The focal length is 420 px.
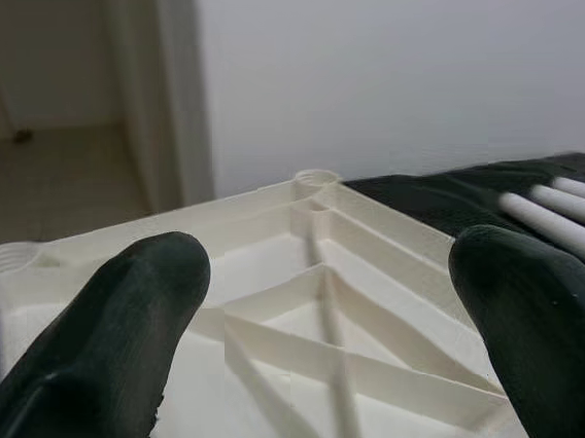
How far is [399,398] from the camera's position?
0.217 meters

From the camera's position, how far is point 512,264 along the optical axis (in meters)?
0.077

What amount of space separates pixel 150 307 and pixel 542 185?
504mm

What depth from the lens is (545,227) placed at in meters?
0.406

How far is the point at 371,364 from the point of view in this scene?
0.749 feet

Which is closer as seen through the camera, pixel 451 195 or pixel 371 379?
pixel 371 379

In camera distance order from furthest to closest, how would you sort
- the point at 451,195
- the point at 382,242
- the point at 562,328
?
the point at 451,195, the point at 382,242, the point at 562,328

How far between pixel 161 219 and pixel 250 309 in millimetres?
137

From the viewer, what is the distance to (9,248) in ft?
0.996

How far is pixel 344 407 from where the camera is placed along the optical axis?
214 millimetres

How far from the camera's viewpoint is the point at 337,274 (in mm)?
311

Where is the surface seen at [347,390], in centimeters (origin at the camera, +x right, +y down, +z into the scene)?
(2.9, 9.0, 21.7)

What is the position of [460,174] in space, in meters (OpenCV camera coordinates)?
(0.216, -0.058, 0.538)

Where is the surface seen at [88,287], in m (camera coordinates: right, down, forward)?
(-0.033, 0.011, 0.068)

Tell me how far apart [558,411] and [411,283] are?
0.846 feet

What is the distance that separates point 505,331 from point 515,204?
1.361 ft

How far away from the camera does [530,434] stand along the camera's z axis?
0.071 metres

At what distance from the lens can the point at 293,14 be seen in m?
0.449

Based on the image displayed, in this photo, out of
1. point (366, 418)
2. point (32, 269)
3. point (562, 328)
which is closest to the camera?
point (562, 328)

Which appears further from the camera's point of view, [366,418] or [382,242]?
[382,242]

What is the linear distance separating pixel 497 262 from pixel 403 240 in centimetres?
28.6

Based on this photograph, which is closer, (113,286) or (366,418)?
(113,286)

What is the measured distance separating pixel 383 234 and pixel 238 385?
8.04 inches
